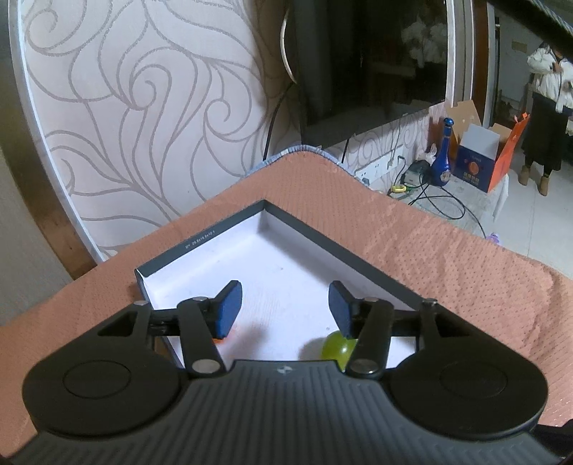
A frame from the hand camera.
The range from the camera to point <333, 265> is 0.259m.
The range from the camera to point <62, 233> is 0.295m.
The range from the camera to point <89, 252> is 0.341m.
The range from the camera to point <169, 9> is 0.301m.
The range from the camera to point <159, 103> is 0.380m.
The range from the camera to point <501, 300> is 0.203m.
